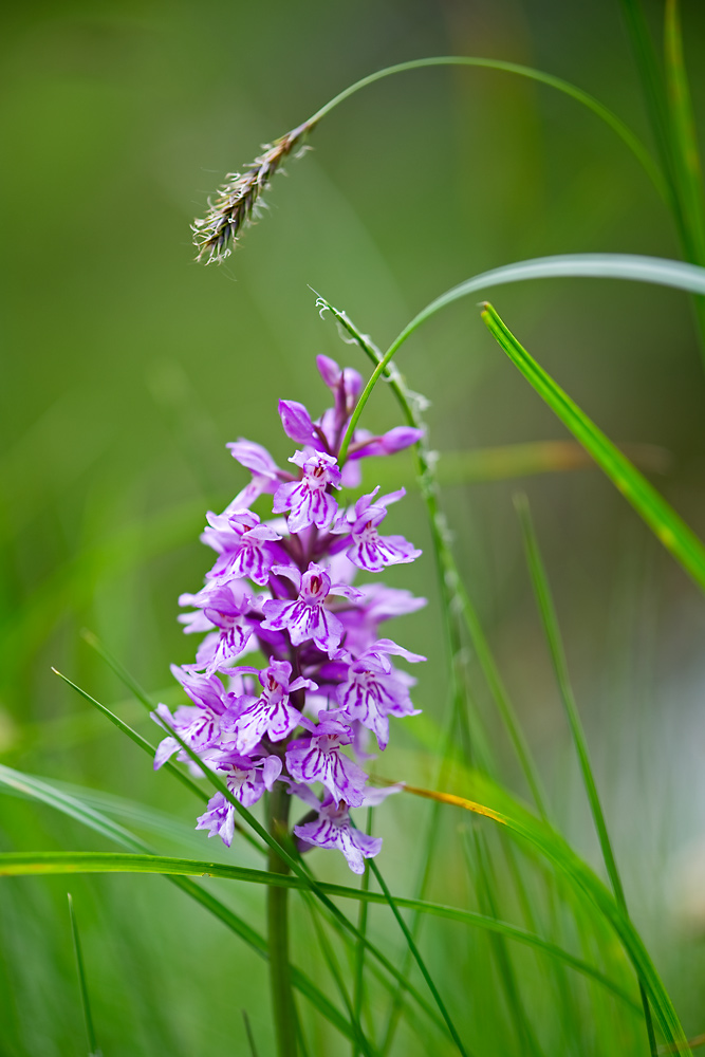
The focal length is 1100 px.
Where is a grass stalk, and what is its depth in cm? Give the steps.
Location: (574, 719)
Edges: (519, 495), (654, 1053)
Size in pixels = √((654 − 519)² + (1053 − 495)²) = 574 px
True size ≈ 8.8 cm
Distance from the camera = focal length × true size / size in pixels = 1100 × 8.8 / 574 = 16.9 cm
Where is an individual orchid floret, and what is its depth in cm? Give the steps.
Location: (376, 689)
Edges: (381, 749), (387, 638)
Size in pixels = √((387 − 381)² + (749 − 638)²) = 111 px
True size ≈ 1.5 cm
Distance from the camera = focal length × true size / size in pixels = 1100 × 1.5 / 111 = 14.9 cm
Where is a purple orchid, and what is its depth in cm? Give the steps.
Location: (297, 631)
Edges: (301, 842), (327, 360)
Size in pixels = √((327 − 301)² + (842 − 360)²) = 483 px
True size ≈ 6.7 cm
Distance from the camera = focal length × true size / size in pixels = 1100 × 6.7 / 483 = 15.3 cm
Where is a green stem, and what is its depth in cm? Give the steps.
Location: (527, 74)
Edges: (363, 77), (657, 166)
Size in pixels = √((657 − 363)² + (166 − 77)²) = 307 px
True size ≈ 4.8 cm
Distance from the camera = focal length × true size / size in pixels = 1100 × 4.8 / 307 = 17.2 cm
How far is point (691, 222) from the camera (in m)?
0.17
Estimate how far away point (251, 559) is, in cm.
15.1
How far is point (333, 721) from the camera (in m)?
0.15
